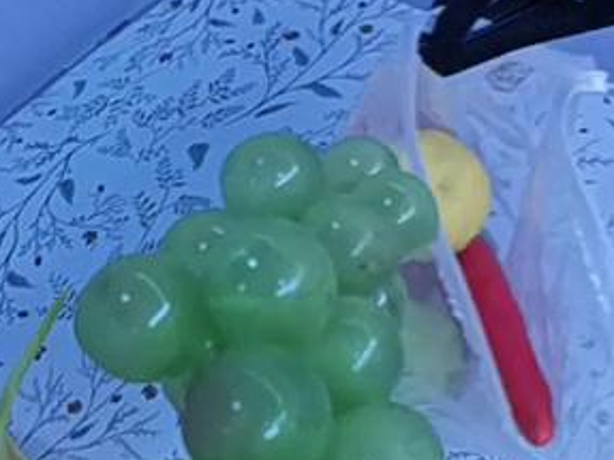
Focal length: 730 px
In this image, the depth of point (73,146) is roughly 63.9 cm.
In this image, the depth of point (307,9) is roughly 73.0 cm.
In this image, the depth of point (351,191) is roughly 12.1 cm.
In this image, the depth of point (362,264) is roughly 11.3 cm.
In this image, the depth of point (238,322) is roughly 9.1 cm.
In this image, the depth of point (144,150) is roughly 62.8 cm.
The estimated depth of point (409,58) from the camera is 26.8 cm.
